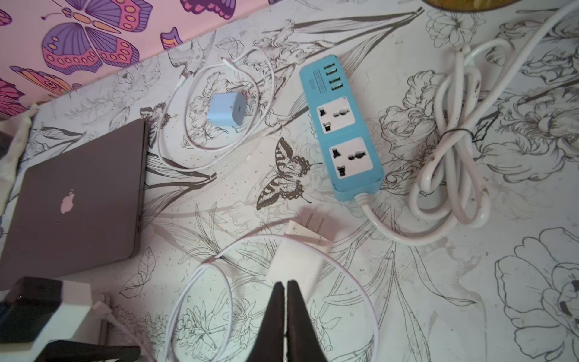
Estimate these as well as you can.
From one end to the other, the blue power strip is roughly 6.3 in.
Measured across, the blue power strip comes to 1.9 in.
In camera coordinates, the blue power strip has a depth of 7.9 in.
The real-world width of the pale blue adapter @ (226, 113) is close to 2.0 in.
